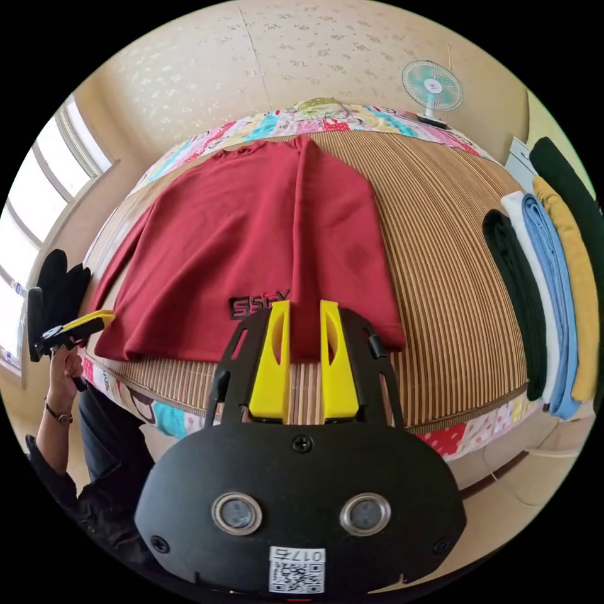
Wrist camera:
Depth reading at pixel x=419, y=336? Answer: approx. 16.9 cm
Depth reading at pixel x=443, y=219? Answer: approx. 22.6 cm
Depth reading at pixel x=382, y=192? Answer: approx. 26.4 cm
